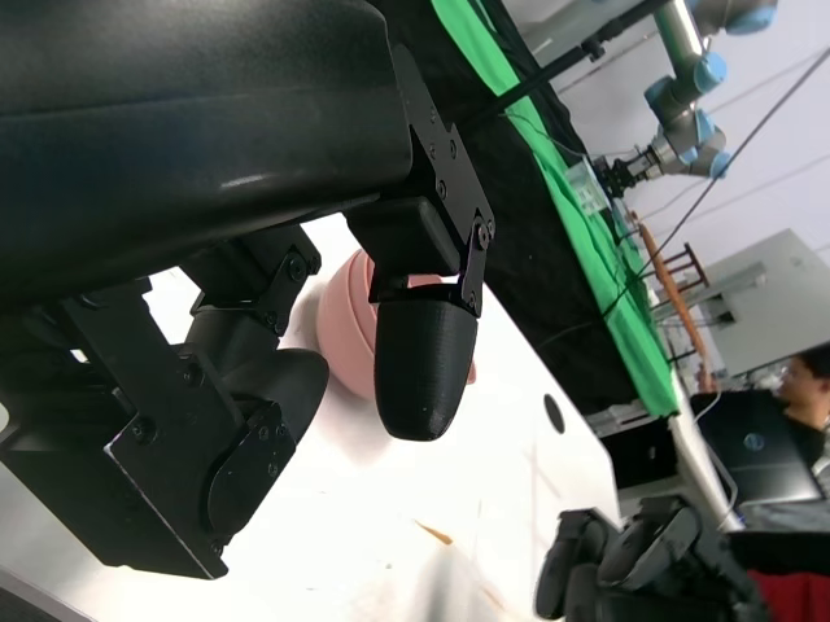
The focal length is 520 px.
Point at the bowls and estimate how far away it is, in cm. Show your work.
Position in the image: (340, 319)
Edge pixels: (346, 261), (346, 386)
Size in the image = 386 - 261 = 125 px
True size ≈ 8.1 cm
Depth = focal length × true size / size in the image = 520 × 8.1 / 125 = 33.7 cm
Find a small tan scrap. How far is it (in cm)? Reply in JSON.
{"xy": [435, 534], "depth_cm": 37.6}
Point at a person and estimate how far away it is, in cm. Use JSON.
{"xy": [804, 389], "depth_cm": 144.1}
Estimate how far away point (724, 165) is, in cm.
141.8
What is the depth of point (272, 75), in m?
0.07
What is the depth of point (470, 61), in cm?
84.9
